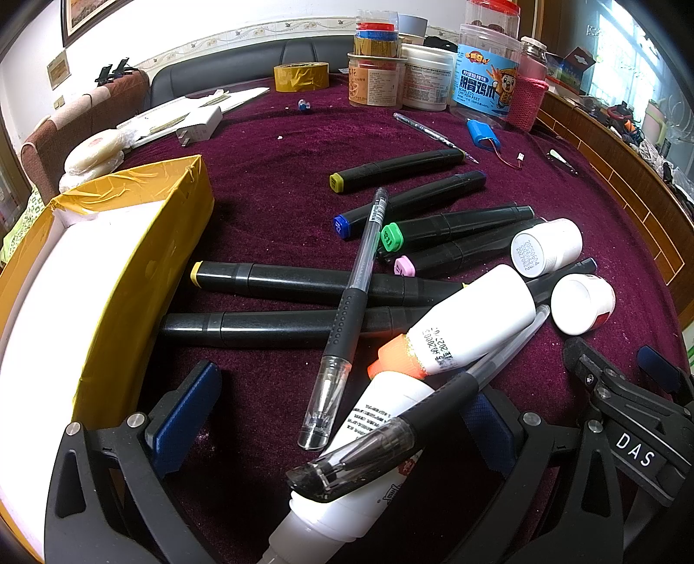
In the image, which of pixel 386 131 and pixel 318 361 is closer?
pixel 318 361

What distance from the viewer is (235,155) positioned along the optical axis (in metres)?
0.233

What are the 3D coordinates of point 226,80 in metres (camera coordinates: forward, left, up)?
(1.007, 0.560, 1.061)

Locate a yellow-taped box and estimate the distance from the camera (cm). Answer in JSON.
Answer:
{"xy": [143, 278], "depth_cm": 10.4}

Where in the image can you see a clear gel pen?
(347, 321)

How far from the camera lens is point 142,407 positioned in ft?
0.317

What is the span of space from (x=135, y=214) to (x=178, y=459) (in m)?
0.199

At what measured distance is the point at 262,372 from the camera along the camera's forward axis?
112 mm

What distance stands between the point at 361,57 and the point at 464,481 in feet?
1.389

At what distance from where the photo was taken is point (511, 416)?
6.5 centimetres

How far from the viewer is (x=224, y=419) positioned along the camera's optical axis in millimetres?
99

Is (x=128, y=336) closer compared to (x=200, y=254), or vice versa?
(x=128, y=336)

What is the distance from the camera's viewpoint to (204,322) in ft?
0.360

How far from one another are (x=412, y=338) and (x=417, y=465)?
5.4cm

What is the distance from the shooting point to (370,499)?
6.4 cm

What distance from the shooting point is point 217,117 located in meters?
0.279

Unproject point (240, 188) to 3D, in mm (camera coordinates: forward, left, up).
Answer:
(197, 75, 78)

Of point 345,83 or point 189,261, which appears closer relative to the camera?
point 189,261

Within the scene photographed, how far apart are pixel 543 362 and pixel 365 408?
0.354ft
